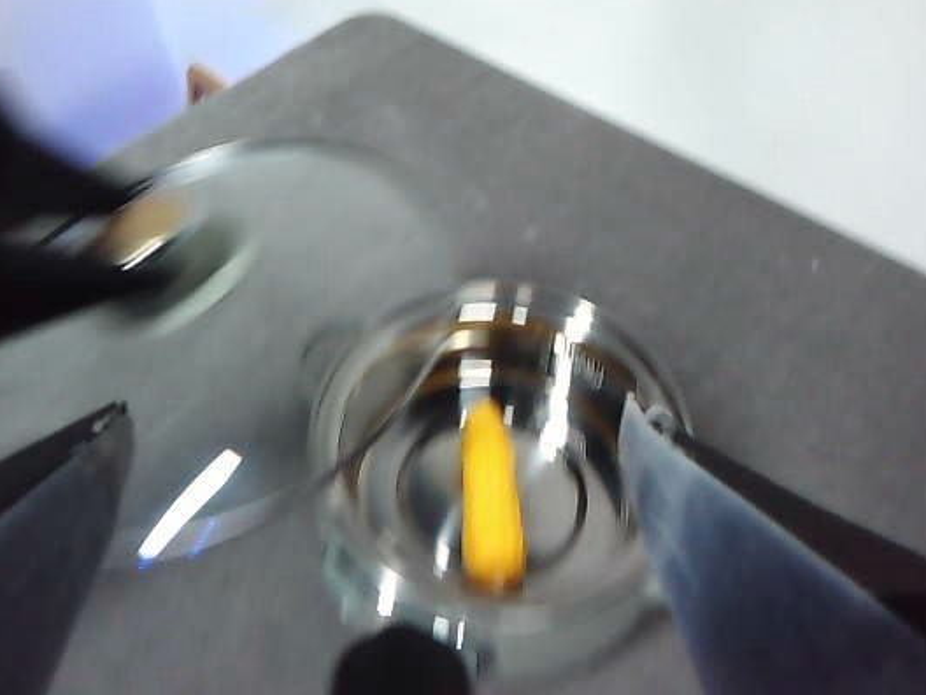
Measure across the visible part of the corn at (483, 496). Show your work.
Real span ≈ 3.7 cm
Opposite edges: (462, 496), (519, 496)
Apparent span = 519 − 462 = 57 px
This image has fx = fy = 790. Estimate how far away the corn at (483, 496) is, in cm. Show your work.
Depth = focal length × real span ÷ apparent span = 790 × 3.7 ÷ 57 = 51.3 cm
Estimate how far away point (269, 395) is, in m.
0.68
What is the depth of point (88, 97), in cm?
148.3
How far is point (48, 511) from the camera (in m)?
0.10
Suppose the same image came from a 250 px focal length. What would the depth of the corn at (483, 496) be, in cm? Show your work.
Depth = focal length × real span ÷ apparent span = 250 × 3.7 ÷ 57 = 16.2 cm
